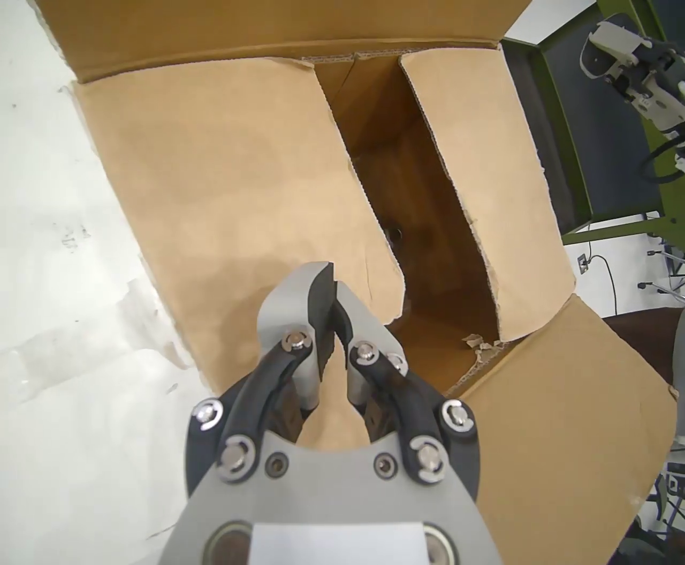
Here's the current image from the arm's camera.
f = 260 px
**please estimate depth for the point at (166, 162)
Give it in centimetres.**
about 10.9 cm

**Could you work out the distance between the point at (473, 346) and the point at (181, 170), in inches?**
about 8.9 in

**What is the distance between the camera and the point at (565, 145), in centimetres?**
about 84.7 cm

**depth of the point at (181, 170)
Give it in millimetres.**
about 112 mm

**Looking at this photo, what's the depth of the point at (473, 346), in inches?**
about 8.0 in

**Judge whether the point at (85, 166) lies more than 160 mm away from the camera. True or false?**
true

